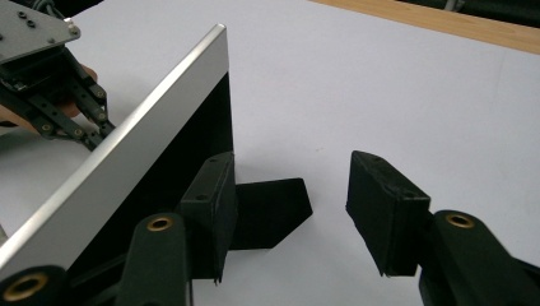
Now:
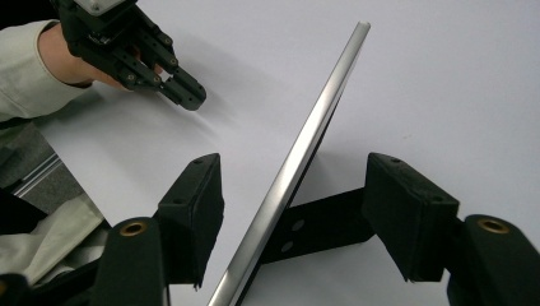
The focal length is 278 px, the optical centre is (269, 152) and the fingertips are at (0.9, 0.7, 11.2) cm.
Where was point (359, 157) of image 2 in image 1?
[274, 169]
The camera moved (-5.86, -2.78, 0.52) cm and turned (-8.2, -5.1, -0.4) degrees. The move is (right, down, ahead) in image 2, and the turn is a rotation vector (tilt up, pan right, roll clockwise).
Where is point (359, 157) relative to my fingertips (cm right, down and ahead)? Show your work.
Match in image 1: (274, 169)
Lens distortion: small
Corrected for the turn = (274, 169) rotated by (8.2, 5.1, 0.4) degrees = (299, 129)
Parallax in x = 299 - 359 = -60 px
Pixels from centre = 299 - 269 = 30 px
Depth = (focal length * move right - pixels from centre * move ahead) / parallax = (278 * (-5.86) - 30 * 0.52) / (-60) = (-1629.08 - 15.6) / (-60) = -1644.68 / (-60) = 27.4 cm
Right of the camera = (x - centre x) * depth / focal length = (359 - 269) * 27.4 / 278 = 8.9 cm
Down from the camera = (y - centre y) * depth / focal length = (157 - 152) * 27.4 / 278 = 0.5 cm
Offset = (right, down, depth) - fingertips = (8.9, 0.5, 27.4) - (0.9, 0.7, 11.2) = (8.0, -0.2, 16.2) cm
Between the fingers? no
